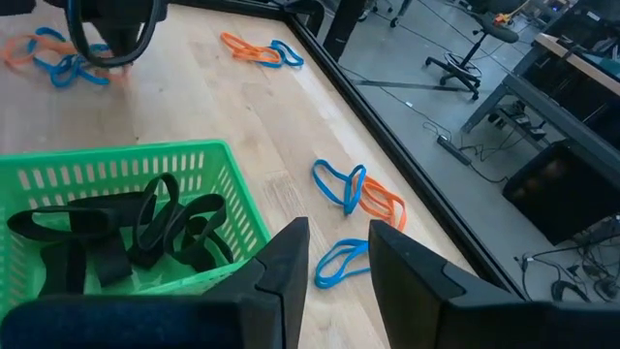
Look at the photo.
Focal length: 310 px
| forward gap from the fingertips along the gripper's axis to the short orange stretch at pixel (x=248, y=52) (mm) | 408 |
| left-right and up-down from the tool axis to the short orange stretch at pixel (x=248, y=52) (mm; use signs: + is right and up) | [-107, 64] |
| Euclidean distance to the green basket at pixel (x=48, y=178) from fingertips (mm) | 209 |
